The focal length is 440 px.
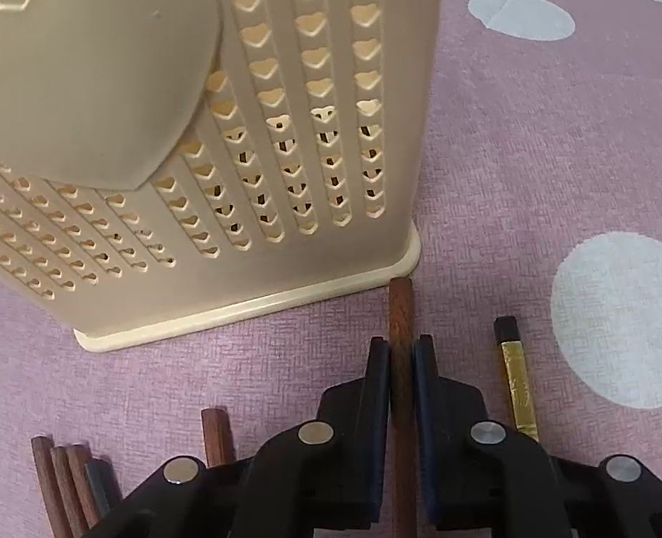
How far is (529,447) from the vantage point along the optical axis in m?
0.070

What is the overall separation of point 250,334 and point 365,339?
38mm

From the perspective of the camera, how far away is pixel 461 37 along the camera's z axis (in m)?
0.211

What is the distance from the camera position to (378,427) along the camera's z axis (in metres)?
0.087

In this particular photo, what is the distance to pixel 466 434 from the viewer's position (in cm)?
7.8

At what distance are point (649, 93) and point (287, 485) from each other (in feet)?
0.811

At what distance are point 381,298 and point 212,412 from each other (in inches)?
2.58

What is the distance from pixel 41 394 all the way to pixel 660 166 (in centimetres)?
28.2

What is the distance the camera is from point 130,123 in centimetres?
6.9

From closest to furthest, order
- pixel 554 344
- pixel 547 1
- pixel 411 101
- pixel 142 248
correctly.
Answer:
pixel 411 101 < pixel 142 248 < pixel 554 344 < pixel 547 1

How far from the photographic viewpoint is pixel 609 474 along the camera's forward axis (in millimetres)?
59

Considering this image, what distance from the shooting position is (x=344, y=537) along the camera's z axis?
10.8 centimetres

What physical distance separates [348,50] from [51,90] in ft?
0.171

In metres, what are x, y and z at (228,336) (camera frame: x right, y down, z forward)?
(-0.035, 0.023, 0.143)

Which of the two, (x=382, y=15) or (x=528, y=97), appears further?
(x=528, y=97)

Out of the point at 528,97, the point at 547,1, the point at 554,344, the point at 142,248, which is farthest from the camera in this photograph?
the point at 547,1

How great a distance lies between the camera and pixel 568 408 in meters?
0.115

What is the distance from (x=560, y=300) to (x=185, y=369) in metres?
0.128

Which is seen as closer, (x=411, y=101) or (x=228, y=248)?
(x=411, y=101)

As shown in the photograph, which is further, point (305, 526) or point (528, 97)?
point (528, 97)

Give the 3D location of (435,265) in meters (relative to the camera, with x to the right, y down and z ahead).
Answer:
(0.035, -0.001, 0.145)

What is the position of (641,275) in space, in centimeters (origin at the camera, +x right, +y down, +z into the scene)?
(11.3, 0.4, 13.1)

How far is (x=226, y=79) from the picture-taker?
2.67 inches
